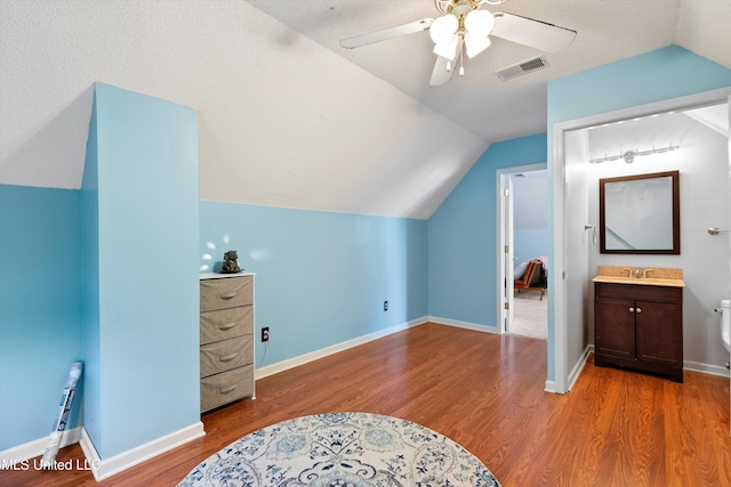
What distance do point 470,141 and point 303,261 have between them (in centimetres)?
241

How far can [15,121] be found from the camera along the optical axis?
163cm

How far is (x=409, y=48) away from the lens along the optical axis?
216 cm

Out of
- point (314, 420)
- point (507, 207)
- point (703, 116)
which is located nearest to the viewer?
point (314, 420)

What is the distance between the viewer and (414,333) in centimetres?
428

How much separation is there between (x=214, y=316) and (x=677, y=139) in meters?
4.24

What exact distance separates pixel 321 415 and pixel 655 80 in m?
3.02

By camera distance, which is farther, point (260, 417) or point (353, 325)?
point (353, 325)

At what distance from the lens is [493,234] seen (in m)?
4.22

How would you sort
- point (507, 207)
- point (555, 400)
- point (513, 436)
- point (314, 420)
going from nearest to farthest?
point (314, 420), point (513, 436), point (555, 400), point (507, 207)

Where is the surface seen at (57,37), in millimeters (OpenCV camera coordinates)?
(-1364, -916, 1473)

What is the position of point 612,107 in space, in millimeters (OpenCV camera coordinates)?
(1787, -982, 2402)

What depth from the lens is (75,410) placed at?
6.37 feet

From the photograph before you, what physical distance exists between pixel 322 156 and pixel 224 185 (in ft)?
2.75

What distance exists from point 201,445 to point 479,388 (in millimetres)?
2000

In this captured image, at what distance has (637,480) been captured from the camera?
1.62 metres

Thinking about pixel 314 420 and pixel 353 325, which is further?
pixel 353 325

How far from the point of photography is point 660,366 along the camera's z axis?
279 cm

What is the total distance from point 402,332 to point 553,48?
3498mm

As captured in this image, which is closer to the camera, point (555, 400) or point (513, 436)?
point (513, 436)

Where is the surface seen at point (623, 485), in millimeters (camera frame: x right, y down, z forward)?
(1235, 1161, 1594)

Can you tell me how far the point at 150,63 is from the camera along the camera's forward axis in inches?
68.0

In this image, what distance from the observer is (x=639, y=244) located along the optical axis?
3.28m
